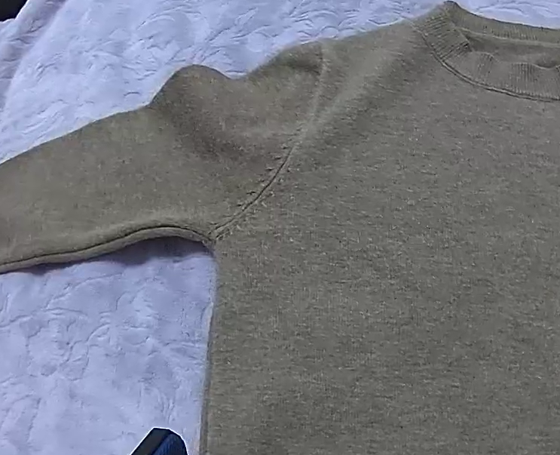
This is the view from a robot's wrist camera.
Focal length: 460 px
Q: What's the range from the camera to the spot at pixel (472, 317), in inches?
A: 9.2 inches
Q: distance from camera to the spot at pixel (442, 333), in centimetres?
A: 23.4 centimetres
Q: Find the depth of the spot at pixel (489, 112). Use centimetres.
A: 29.0 centimetres
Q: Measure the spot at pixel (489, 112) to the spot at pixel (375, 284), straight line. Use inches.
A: 5.8 inches
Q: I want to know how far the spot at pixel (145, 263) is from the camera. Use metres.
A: 0.307 metres
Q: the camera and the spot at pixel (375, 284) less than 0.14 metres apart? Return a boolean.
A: False
